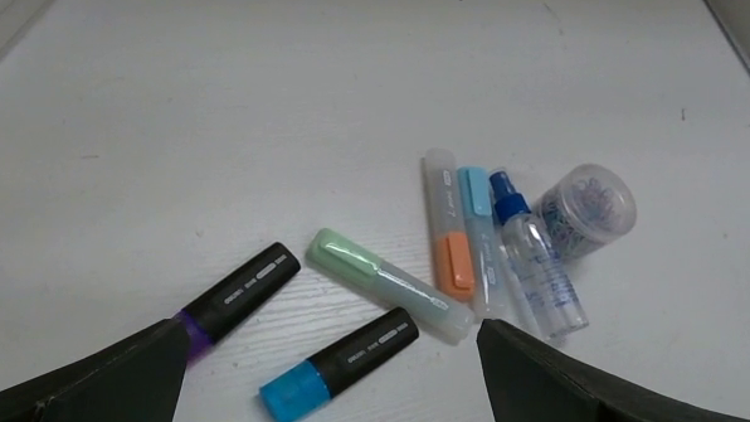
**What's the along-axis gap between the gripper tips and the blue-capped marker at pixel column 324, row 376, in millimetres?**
Still 49 mm.

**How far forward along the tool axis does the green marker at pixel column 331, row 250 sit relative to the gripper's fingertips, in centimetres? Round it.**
It's 13 cm.

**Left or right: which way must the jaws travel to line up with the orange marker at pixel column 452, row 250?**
The answer is right.

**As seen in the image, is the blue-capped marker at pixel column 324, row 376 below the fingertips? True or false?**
True.

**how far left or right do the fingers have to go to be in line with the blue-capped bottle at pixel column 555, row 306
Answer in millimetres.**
For the blue-capped bottle at pixel column 555, row 306: 145 mm to the right.

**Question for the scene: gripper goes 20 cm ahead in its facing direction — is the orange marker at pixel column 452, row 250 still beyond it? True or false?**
False.

